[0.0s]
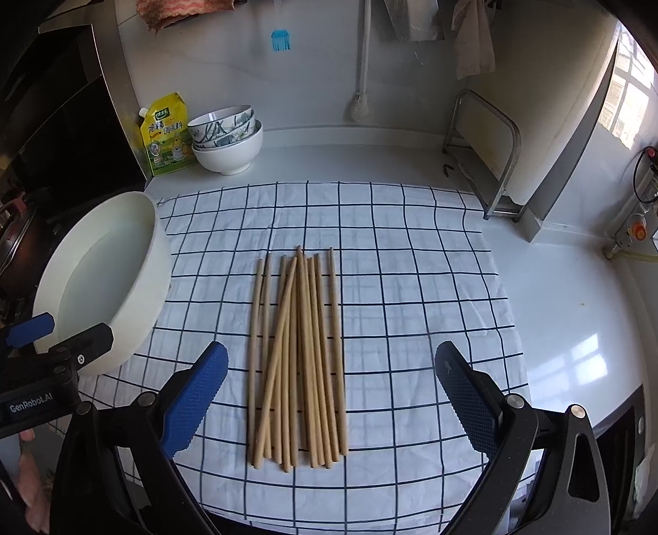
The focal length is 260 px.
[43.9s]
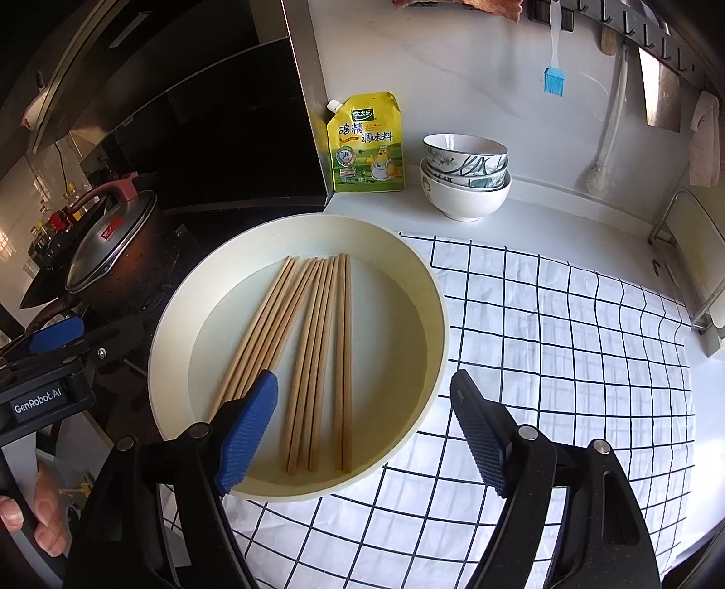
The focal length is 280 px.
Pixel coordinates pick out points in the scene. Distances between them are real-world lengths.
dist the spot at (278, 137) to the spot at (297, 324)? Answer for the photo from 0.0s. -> Best guess: 399 mm.
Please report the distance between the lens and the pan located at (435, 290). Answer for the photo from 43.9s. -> That's 224 mm.
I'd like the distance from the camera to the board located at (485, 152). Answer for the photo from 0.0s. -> About 340 mm from the camera.
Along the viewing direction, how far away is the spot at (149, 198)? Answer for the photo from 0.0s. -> Roughly 286 mm.
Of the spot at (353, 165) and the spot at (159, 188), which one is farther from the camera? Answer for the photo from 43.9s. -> The spot at (159, 188) is farther.
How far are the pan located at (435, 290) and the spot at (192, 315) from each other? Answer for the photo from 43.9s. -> About 267 mm, straight-line.
